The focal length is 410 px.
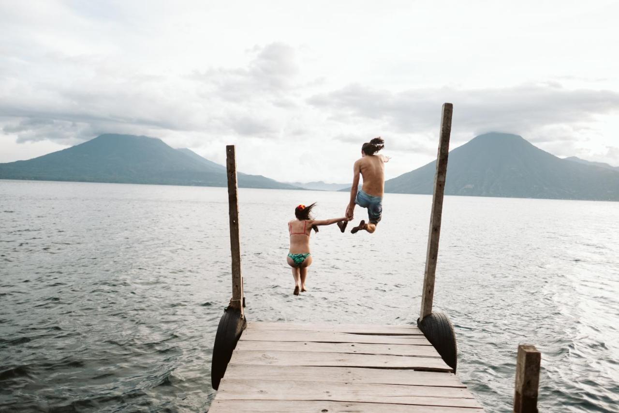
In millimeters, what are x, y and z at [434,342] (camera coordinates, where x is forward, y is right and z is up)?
(9062, 2783, -3026)

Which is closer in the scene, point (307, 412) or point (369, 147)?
point (307, 412)

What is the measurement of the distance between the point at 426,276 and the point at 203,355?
26.2 feet

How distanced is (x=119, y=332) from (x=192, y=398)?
595cm

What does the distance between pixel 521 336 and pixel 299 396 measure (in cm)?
1368

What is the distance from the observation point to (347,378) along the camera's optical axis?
23.0 feet

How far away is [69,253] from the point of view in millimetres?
31812

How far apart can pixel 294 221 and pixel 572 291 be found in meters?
23.8

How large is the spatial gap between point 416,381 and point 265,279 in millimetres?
20692

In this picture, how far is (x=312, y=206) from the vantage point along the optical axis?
32.9 feet

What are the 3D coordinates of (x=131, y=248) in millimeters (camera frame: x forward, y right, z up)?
(35938, -15793, -3729)

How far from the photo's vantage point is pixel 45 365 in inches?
477

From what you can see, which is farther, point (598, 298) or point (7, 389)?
point (598, 298)

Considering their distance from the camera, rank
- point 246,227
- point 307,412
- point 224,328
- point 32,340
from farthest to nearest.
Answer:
point 246,227 → point 32,340 → point 224,328 → point 307,412

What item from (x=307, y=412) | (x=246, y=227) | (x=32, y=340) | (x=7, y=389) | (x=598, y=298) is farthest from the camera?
(x=246, y=227)

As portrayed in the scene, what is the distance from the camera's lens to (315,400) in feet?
20.6

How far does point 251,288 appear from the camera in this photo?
2431cm

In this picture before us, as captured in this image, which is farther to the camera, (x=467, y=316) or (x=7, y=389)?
(x=467, y=316)

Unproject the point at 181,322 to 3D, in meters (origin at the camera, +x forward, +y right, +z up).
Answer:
(16.69, -5.28, -4.78)

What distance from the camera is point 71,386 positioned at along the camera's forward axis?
1102 centimetres

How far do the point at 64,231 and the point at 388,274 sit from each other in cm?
3641

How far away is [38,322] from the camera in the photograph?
15719 millimetres

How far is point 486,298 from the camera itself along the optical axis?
905 inches
